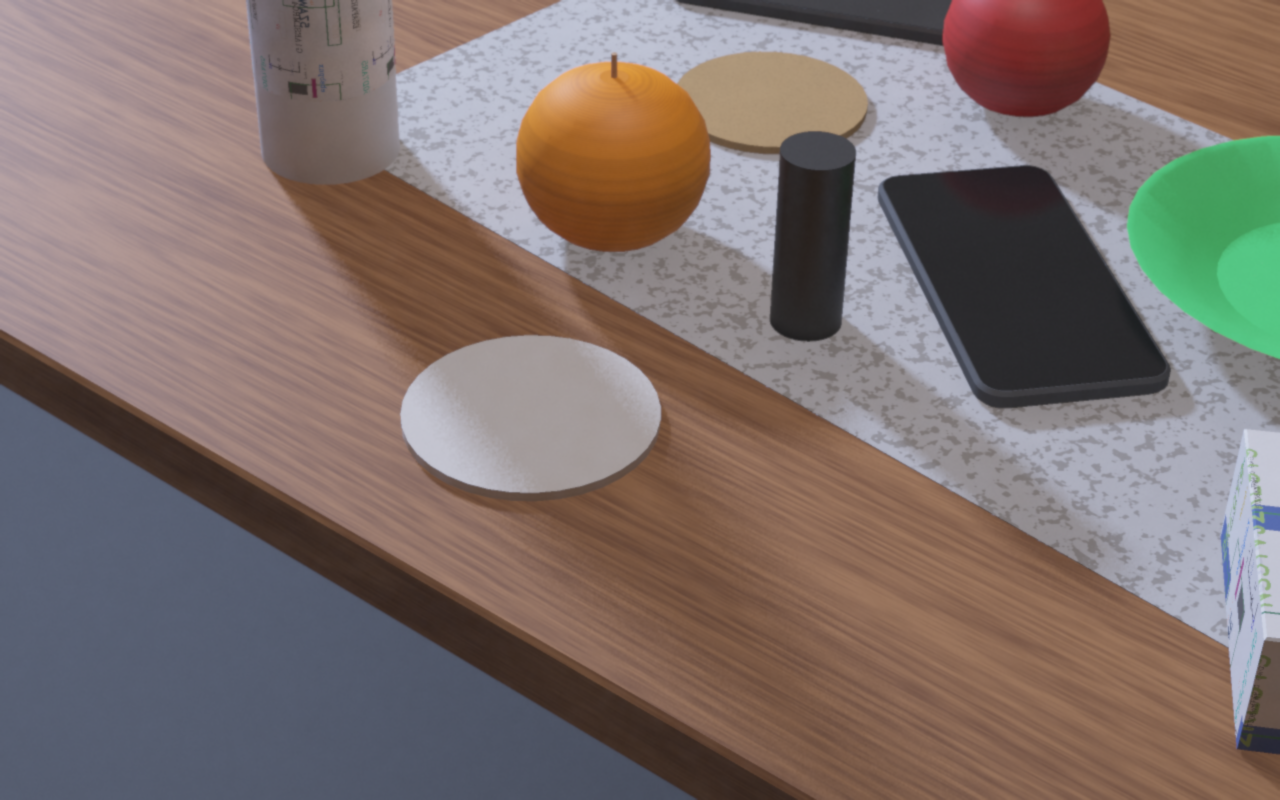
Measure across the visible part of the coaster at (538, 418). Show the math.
True size ≈ 9.4 cm
Endpoints: (401, 418), (659, 418)
Size in the image = 659 - 401 = 258 px
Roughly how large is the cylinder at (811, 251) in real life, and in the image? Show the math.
True size ≈ 8.2 cm
Endpoints: (806, 341), (819, 131)
Size in the image = √((819 - 806)² + (341 - 131)²) = 210 px
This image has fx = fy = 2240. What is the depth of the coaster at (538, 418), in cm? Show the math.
Depth = focal length × true size / size in the image = 2240 × 9.4 / 258 = 81.6 cm
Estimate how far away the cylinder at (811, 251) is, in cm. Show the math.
Depth = focal length × true size / size in the image = 2240 × 8.2 / 210 = 87.5 cm
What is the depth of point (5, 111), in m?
0.998
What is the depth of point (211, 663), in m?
1.664
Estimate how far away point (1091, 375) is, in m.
0.836
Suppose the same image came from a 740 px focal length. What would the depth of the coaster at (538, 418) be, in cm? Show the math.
Depth = focal length × true size / size in the image = 740 × 9.4 / 258 = 27.0 cm
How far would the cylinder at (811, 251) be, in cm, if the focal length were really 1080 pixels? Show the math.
Depth = focal length × true size / size in the image = 1080 × 8.2 / 210 = 42.2 cm
